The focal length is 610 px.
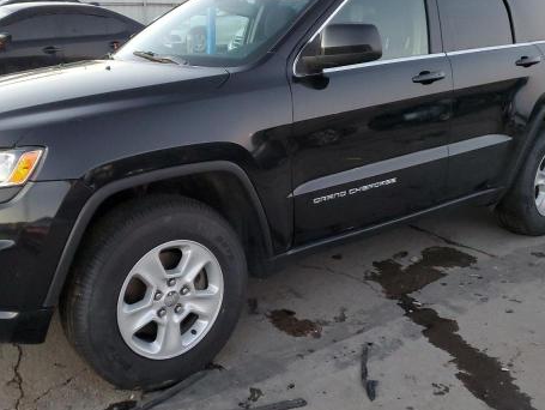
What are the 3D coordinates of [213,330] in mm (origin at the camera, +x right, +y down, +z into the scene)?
(-264, 561, 2762)

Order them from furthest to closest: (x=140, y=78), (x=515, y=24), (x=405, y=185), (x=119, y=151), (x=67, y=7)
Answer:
(x=67, y=7), (x=515, y=24), (x=405, y=185), (x=140, y=78), (x=119, y=151)

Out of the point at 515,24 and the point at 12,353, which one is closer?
the point at 12,353

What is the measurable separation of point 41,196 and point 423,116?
7.02 feet

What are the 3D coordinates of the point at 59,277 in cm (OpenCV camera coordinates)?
(-80, 27, 228)

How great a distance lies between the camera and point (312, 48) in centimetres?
298

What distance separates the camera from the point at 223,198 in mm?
2796

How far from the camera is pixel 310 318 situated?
3383 mm

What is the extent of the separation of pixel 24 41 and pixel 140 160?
22.8 feet

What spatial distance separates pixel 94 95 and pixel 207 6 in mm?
1424

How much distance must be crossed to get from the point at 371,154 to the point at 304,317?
0.95 meters

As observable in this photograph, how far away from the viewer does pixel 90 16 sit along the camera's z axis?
29.1ft

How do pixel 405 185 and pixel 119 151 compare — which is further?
pixel 405 185

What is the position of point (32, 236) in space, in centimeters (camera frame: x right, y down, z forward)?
(-87, 12, 218)

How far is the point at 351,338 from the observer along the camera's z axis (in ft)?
10.5

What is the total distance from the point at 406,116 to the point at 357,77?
0.41 meters

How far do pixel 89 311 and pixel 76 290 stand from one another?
0.09 meters

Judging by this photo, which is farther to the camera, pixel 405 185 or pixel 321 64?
pixel 405 185

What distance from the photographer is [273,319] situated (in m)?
3.35

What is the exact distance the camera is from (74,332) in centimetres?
239

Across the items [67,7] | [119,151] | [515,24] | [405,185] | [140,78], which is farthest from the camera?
[67,7]

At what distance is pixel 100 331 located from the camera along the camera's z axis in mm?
2398

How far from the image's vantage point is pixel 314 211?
3.03 metres
